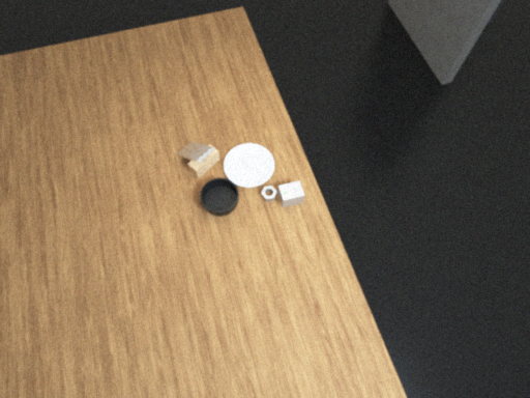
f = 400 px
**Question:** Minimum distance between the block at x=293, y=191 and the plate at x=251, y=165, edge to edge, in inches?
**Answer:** 1.9

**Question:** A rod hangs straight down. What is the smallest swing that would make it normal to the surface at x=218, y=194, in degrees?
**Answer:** 0

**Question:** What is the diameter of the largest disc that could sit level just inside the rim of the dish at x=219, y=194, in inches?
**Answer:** 3.9

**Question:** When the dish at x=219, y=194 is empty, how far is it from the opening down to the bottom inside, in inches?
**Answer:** 1.3

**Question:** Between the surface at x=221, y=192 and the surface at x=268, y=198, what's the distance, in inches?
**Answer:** 5.5

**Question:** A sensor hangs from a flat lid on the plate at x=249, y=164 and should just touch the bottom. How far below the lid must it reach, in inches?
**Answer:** 0.3

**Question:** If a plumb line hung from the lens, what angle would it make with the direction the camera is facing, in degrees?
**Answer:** 26

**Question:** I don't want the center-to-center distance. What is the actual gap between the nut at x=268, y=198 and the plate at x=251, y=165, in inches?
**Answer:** 0.6

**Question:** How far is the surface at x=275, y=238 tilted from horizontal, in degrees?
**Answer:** 0

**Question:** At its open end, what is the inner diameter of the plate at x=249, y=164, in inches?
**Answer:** 5.7

